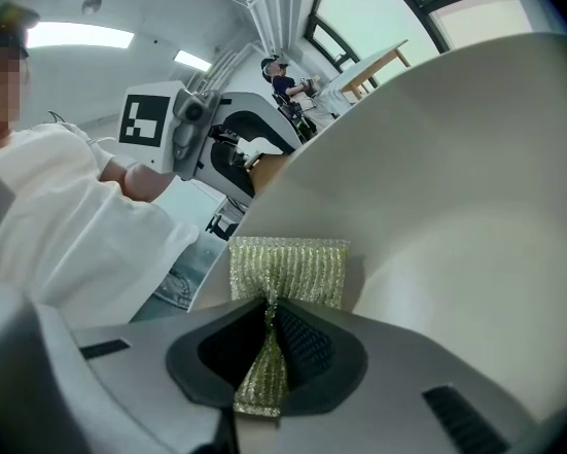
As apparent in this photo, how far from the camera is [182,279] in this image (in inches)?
6.96

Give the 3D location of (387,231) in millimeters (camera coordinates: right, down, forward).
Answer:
(92, 4, 125)

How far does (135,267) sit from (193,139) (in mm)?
165

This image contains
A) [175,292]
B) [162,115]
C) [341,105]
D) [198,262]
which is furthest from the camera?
[341,105]

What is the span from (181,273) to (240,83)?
17.177 ft

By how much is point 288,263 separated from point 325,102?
2.27m

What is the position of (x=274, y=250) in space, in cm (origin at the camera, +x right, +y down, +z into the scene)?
(-0.8, 1.9, 12.6)

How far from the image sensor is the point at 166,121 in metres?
0.11

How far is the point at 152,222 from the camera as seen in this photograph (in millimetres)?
189

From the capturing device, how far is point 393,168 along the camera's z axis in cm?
11.1

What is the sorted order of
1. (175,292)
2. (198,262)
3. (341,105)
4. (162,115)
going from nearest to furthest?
(162,115)
(175,292)
(198,262)
(341,105)

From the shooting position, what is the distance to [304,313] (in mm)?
83

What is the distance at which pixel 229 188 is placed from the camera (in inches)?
6.56

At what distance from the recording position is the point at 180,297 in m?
0.16

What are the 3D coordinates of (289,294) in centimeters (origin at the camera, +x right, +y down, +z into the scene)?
(0.5, 5.5, 12.1)

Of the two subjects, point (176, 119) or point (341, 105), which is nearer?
point (176, 119)

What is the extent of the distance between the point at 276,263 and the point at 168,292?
5.69 inches

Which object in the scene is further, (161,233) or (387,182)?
(161,233)

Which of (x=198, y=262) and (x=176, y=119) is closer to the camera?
(x=176, y=119)

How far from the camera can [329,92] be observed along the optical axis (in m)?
1.27

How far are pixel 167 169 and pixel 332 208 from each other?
18.0 centimetres

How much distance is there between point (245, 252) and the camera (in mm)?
126

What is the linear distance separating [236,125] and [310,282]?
0.601 feet
